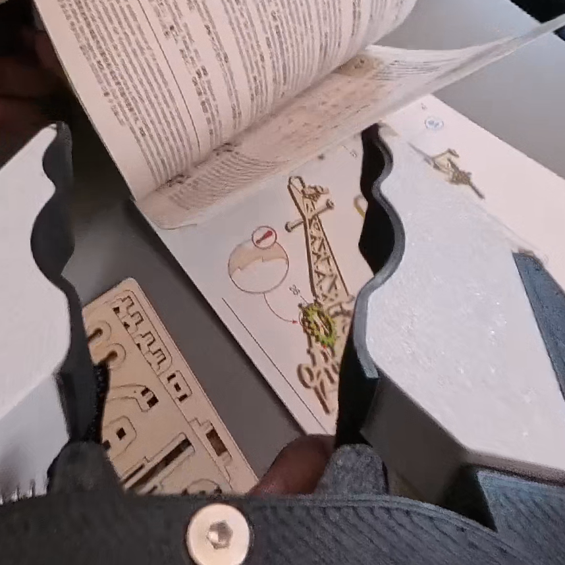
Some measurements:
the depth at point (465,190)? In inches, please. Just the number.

8.9

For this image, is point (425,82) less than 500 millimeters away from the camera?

Yes.

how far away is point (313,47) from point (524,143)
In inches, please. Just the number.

4.2

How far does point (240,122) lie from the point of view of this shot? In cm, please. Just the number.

18.8

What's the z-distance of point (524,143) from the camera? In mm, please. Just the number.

232

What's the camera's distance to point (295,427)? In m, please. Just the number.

0.197

